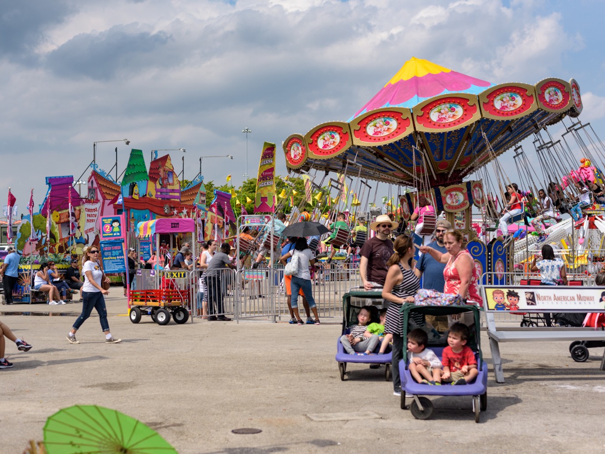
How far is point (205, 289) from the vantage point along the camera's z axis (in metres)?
15.4

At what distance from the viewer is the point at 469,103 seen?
1681 cm

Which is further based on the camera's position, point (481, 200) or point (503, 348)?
point (481, 200)

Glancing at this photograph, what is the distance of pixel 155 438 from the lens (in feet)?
12.6

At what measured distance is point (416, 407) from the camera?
6.23m

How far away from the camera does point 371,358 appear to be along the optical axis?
26.0ft

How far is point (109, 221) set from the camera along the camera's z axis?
1868 centimetres

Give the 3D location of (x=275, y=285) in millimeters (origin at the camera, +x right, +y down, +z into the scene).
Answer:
(-617, 1346, 15814)

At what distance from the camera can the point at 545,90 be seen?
16.7m

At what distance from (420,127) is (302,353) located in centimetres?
878

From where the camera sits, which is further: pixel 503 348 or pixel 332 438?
pixel 503 348

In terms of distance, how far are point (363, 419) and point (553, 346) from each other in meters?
6.31

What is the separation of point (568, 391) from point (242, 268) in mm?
10771

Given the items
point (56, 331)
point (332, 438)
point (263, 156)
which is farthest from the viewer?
point (263, 156)

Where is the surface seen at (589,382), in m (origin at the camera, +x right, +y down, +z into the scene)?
(3.35, 1.82, 8.01)

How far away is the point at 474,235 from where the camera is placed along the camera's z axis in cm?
2000

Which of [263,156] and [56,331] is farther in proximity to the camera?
[263,156]

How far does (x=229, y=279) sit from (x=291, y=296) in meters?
1.76

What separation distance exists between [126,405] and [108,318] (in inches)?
413

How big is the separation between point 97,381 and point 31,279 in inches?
621

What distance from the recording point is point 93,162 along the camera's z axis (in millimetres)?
36377

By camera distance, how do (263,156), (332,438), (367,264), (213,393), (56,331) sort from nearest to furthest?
(332,438) → (213,393) → (367,264) → (56,331) → (263,156)

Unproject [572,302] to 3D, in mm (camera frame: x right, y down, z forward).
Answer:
(3372, 948, 8562)
